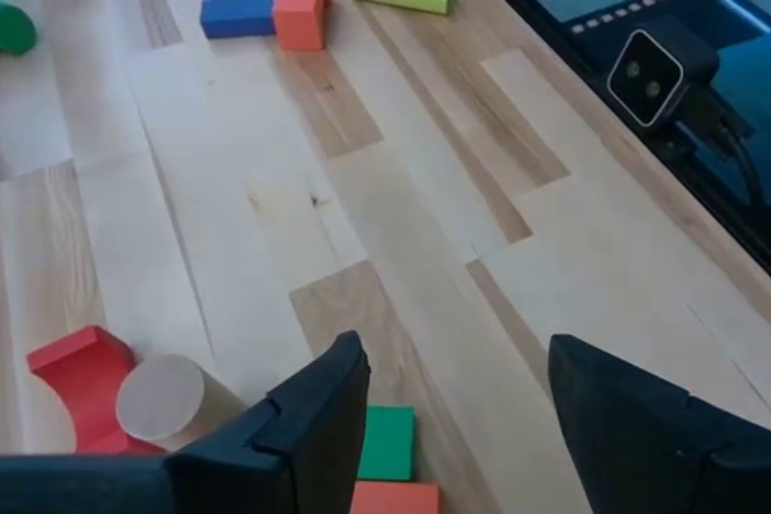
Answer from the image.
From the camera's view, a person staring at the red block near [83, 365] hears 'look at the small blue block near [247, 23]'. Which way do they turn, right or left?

right

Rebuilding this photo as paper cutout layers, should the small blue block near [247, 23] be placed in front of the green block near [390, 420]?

no

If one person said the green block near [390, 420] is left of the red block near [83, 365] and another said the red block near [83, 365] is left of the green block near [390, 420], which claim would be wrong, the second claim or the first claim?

the first claim

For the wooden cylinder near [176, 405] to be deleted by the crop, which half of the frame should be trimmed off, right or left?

left

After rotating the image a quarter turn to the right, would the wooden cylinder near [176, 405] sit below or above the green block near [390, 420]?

above

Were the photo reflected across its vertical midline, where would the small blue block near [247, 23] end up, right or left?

right

